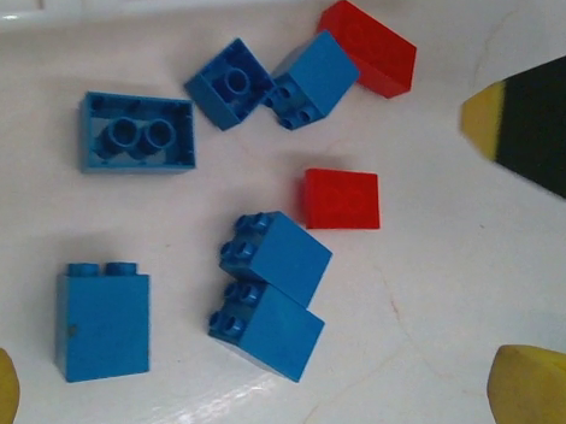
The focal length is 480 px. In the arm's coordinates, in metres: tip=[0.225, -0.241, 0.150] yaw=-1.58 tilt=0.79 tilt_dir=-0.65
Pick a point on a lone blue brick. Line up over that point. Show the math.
Lone blue brick: pixel (102, 321)
Where the gripper would land: (112, 324)
Error right in the image ~ -0.003 m
Error up in the image ~ 0.002 m
Image right, in the arm's axes = (cos(yaw), sin(yaw)) = (cos(-1.58), sin(-1.58)) = (-0.009, -1.000)
Image up, in the arm's axes = (-sin(yaw), cos(yaw)) = (1.000, -0.009)
Move = error right * image right + error up * image up = -0.003 * (-0.009, -1.000) + 0.002 * (1.000, -0.009) = (0.002, 0.003) m
New position = tip + move = (0.225, -0.241) + (0.002, 0.003) = (0.227, -0.238) m
Distance to move = sqrt(0.002**2 + 0.003**2) = 0.004 m
Lined up before moving (within 0.02 m)? 0.004 < 0.02, so yes
